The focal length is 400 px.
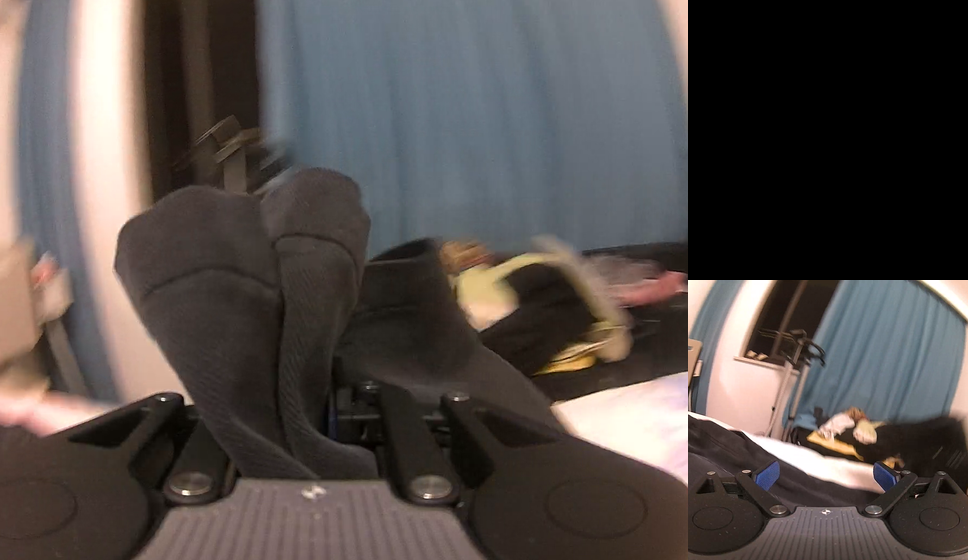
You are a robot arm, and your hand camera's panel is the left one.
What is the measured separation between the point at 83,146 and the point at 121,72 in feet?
1.253

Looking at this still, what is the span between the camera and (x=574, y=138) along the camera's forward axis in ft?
4.012

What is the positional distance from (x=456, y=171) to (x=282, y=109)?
0.622 meters

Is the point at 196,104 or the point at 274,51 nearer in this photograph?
the point at 274,51

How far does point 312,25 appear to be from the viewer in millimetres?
1251

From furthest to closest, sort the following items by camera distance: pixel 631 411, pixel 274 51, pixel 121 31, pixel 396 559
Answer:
pixel 121 31
pixel 274 51
pixel 631 411
pixel 396 559

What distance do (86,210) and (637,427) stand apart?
201.7 centimetres

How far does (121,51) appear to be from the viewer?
1.435m

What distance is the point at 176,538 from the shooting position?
0.046 metres

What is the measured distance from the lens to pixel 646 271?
1.105 m

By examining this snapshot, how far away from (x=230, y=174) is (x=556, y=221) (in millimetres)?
1106

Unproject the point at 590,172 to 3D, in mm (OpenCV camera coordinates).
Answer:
(902, -381, 1241)

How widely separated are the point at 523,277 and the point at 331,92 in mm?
879

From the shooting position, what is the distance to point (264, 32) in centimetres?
123.1

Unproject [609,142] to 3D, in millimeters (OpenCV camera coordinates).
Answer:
(995, -496, 1206)

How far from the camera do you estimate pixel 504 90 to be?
1226 millimetres

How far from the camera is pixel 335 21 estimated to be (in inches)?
48.85

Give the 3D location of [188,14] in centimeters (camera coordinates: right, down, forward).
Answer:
(-68.6, -120.6, 145.8)

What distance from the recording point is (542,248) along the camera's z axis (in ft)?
3.587

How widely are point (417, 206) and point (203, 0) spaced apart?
1338 mm

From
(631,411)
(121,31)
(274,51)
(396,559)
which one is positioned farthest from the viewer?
(121,31)

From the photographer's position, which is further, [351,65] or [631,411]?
[351,65]

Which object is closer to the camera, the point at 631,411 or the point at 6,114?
the point at 631,411
